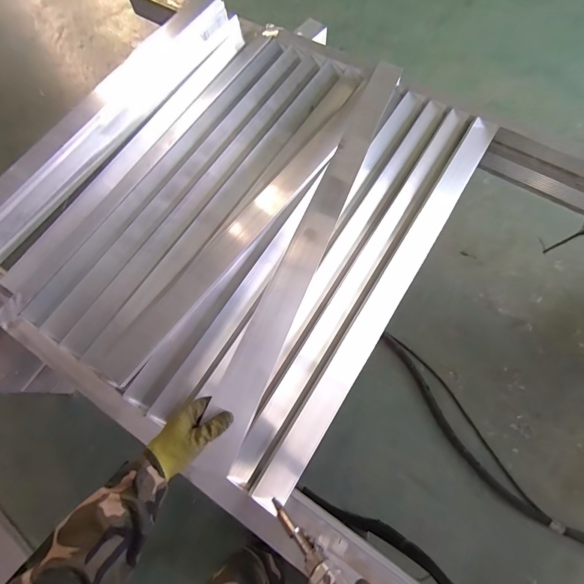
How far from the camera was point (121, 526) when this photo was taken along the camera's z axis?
40.3cm

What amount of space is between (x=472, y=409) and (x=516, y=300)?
18.23 inches

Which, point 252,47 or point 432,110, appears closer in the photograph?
point 432,110

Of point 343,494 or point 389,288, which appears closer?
point 389,288

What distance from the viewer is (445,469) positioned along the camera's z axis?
1063mm

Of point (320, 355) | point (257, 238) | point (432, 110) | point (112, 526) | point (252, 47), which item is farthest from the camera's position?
point (252, 47)

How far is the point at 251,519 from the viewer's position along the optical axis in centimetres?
67.4

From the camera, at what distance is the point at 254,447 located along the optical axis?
2.350ft

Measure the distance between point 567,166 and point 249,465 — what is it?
1.226 m

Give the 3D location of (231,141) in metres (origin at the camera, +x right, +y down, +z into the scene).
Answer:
(-0.193, -0.485, 0.993)

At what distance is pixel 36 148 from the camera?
2.800 feet

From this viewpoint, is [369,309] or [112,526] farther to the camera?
[369,309]

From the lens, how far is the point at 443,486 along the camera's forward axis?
1.049 meters

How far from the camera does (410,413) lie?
1113 millimetres

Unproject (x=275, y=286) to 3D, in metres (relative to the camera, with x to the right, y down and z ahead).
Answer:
(-0.033, -0.012, 0.640)

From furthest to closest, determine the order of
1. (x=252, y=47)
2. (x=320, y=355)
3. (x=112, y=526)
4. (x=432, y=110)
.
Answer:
(x=252, y=47) → (x=432, y=110) → (x=320, y=355) → (x=112, y=526)

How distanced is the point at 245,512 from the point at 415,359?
79.9cm

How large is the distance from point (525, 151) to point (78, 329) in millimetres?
1387

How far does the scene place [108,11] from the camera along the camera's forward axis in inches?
75.77

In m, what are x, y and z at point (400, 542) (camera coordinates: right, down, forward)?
(0.302, 0.700, 0.878)

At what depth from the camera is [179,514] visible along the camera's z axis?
101.2cm

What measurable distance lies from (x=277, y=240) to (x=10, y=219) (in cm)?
73.3

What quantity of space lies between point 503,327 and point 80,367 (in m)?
1.409
